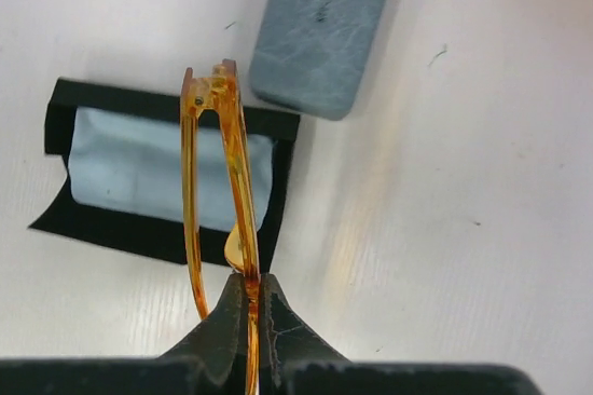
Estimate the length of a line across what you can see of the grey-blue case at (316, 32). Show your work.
Actual span ≈ 6.3 cm
Opposite edges: (265, 17), (369, 49)
Apparent span = sqrt((369 - 265)^2 + (49 - 17)^2) = 109 px
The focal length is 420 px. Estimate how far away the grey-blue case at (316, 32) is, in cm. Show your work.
Depth = focal length * actual span / apparent span = 420 * 6.3 / 109 = 24.3 cm
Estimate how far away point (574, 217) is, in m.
0.27
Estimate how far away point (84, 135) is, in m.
0.29
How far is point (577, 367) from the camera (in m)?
0.28
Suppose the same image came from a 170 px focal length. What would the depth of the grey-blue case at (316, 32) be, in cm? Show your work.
Depth = focal length * actual span / apparent span = 170 * 6.3 / 109 = 9.8 cm
